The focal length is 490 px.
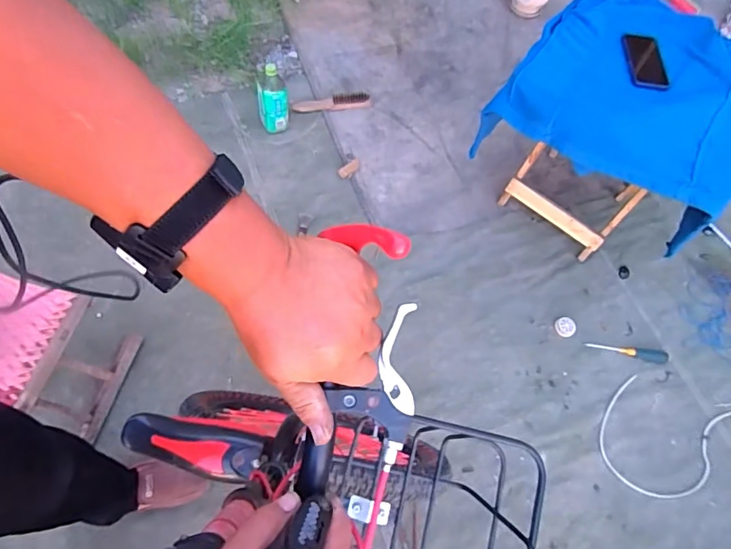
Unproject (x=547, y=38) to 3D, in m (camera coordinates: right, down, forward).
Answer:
(0.396, -0.514, 1.065)

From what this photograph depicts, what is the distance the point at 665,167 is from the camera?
3.099 feet

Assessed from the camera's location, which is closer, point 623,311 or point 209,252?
point 209,252

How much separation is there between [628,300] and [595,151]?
1.832ft

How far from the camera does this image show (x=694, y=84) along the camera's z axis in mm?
1021

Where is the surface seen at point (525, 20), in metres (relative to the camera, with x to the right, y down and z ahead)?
(0.582, -0.921, 1.776)

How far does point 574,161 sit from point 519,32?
0.998 meters

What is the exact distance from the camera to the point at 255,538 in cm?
33.3

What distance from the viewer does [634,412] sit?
123.8 cm

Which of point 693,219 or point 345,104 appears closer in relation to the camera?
point 693,219

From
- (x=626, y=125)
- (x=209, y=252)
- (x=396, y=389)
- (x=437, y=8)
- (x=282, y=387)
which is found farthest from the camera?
(x=437, y=8)

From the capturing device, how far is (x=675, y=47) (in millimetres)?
1067

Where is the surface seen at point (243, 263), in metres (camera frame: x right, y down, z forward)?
(-0.078, -0.007, 0.317)

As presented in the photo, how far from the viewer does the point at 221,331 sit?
126.5 centimetres

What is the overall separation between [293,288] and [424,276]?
3.461 feet

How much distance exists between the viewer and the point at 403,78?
1.666m

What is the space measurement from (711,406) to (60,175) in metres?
1.475

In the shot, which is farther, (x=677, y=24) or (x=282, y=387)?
(x=677, y=24)

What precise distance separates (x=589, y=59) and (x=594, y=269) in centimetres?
58.3

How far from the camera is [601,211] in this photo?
1501mm

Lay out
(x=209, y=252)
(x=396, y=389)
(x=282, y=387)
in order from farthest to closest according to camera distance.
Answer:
(x=396, y=389), (x=282, y=387), (x=209, y=252)

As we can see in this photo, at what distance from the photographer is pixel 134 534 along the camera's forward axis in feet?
3.598

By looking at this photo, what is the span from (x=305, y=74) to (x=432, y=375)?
1107mm
